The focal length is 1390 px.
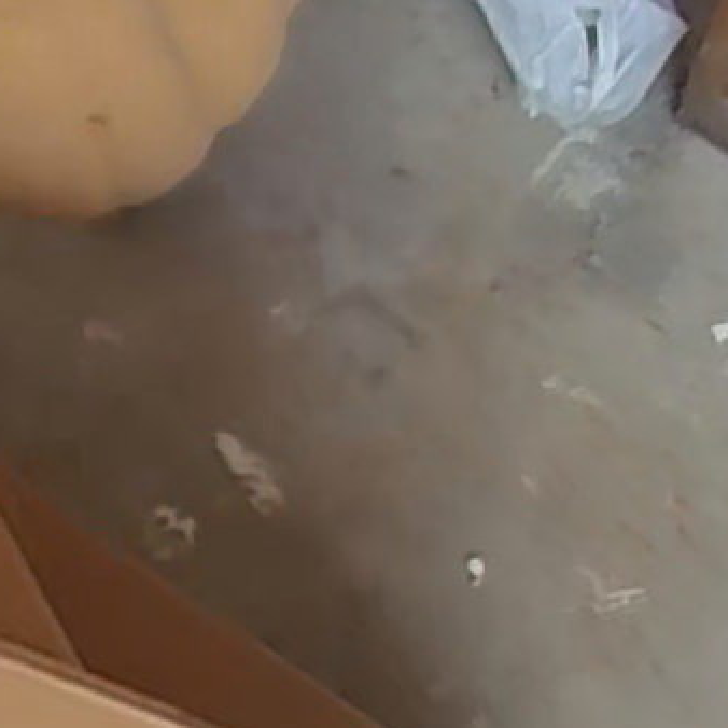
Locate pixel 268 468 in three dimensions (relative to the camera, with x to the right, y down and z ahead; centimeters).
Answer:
(-3.5, 3.7, 51.0)

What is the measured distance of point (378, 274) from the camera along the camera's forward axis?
530 millimetres

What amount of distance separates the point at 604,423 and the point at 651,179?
3.94 inches

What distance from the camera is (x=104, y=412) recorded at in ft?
1.677

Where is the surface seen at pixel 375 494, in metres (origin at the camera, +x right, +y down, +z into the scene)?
(0.004, 0.046, 0.510)

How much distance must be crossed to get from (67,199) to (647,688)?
0.260m

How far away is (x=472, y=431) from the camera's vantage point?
52.0 cm

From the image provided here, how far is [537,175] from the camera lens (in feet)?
1.793

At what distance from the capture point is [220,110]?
1.502 ft

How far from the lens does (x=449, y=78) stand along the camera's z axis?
0.554 metres

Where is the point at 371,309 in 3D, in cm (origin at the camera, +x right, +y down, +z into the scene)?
(0.3, -2.1, 52.7)

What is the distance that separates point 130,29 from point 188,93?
47mm

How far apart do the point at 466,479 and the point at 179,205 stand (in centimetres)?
14.9

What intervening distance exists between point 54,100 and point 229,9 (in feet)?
0.194

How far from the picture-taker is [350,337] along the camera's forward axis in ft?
1.719

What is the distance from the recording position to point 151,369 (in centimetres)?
51.5

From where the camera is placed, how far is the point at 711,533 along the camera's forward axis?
0.516 m

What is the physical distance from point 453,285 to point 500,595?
0.115 m
